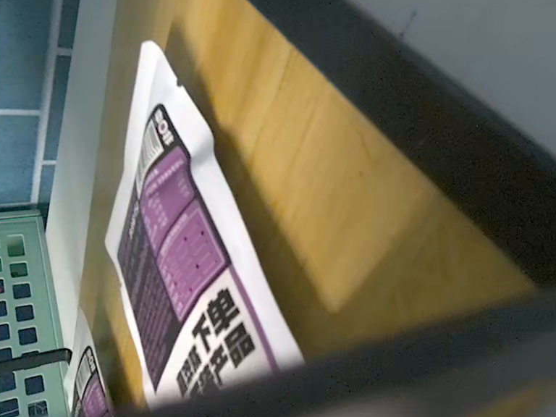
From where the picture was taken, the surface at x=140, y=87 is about eighteen centimetres away.
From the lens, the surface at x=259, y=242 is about thirteen centimetres away.
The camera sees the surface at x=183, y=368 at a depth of fourteen centimetres.
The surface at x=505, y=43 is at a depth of eight centimetres.
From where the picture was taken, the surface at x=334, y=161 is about eleven centimetres away.
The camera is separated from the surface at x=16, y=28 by thirty-two centimetres.
